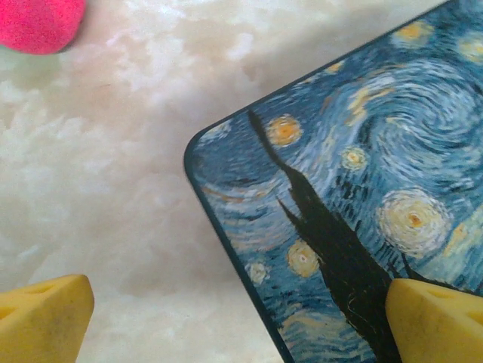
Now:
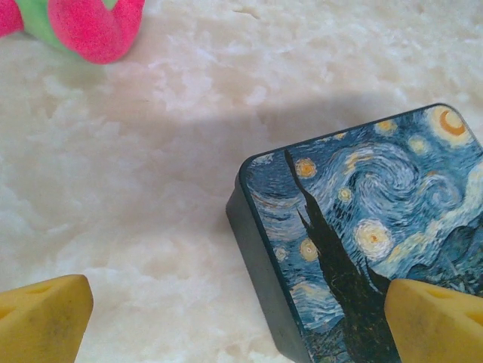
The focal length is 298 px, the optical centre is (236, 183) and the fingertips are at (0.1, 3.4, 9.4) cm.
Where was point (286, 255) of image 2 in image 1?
[267, 273]
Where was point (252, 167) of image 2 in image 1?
[200, 148]
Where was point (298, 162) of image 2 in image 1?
[271, 124]
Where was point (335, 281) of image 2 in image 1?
[353, 303]
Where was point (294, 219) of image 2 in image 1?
[274, 214]
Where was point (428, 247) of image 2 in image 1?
out of view
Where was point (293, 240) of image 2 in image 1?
[276, 246]
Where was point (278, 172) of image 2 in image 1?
[240, 147]
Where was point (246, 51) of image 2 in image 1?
out of view
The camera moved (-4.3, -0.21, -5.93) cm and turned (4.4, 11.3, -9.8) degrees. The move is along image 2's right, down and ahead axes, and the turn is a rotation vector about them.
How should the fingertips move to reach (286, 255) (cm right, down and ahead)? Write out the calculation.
In image 1: (267, 273)
Lens distortion: small
With the camera's turn undone = (267, 273) rotated by (-4.4, -11.3, 9.8) degrees = (190, 298)
Disparity in x = 190 − 286 = -96 px
Pixels from centre = 190 − 236 = -46 px
Depth = (focal length × move right − pixels from centre × move ahead) / disparity = (298 × (-4.3) − (-46) × (-5.93)) / (-96) = (-1281.4 − 272.78) / (-96) = -1554.18 / (-96) = 16.2 cm
Right of the camera = (x − centre x) × depth / focal length = (286 − 236) × 16.2 / 298 = 2.7 cm
Down from the camera = (y − centre y) × depth / focal length = (255 − 183) × 16.2 / 298 = 3.9 cm
From the fingertips = (right, down, depth) − fingertips = (2.7, 3.9, 16.2) − (0.1, 3.4, 9.4) = (2.6, 0.5, 6.8) cm
Would the fingertips close on that exact spot? no
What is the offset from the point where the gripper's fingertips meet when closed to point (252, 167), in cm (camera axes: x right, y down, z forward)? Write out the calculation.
In image 1: (200, 148)
Lens distortion: small
With the camera's turn undone = (200, 148) rotated by (-4.4, -11.3, 9.8) degrees = (144, 159)
Disparity in x = 144 − 252 = -108 px
Pixels from centre = 144 − 236 = -92 px
Depth = (focal length × move right − pixels from centre × move ahead) / disparity = (298 × (-4.3) − (-92) × (-5.93)) / (-108) = (-1281.4 − 545.56) / (-108) = -1826.96 / (-108) = 16.9 cm
Right of the camera = (x − centre x) × depth / focal length = (252 − 236) × 16.9 / 298 = 0.9 cm
Down from the camera = (y − centre y) × depth / focal length = (167 − 183) × 16.9 / 298 = -0.9 cm
From the fingertips = (right, down, depth) − fingertips = (0.9, -0.9, 16.9) − (0.1, 3.4, 9.4) = (0.8, -4.3, 7.5) cm
Would the fingertips close on that exact spot? no
